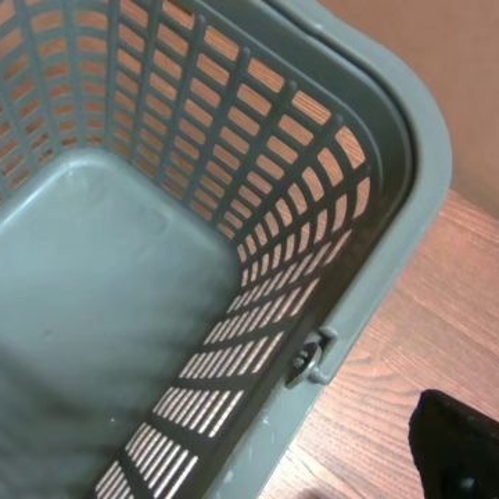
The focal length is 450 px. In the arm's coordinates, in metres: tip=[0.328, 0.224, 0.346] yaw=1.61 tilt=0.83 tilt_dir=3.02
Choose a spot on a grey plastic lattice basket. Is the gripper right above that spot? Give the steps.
Grey plastic lattice basket: at (129, 179)
Going straight down, the gripper lands at: (126, 417)
Error right in the image ~ -0.013 m
Error up in the image ~ 0.238 m
Image right, in the arm's axes = (cos(yaw), sin(yaw)) = (cos(1.61), sin(1.61)) = (-0.039, 0.999)
Image up, in the arm's axes = (-sin(yaw), cos(yaw)) = (-0.999, -0.039)
Move = error right * image right + error up * image up = -0.013 * (-0.039, 0.999) + 0.238 * (-0.999, -0.039) = (-0.237, -0.022) m
New position = tip + move = (0.328, 0.224) + (-0.237, -0.022) = (0.091, 0.202) m
Distance to move = sqrt((-0.237)**2 + (-0.022)**2) = 0.238 m
Lined up (within 0.02 m)? 0.238 >= 0.02, so no
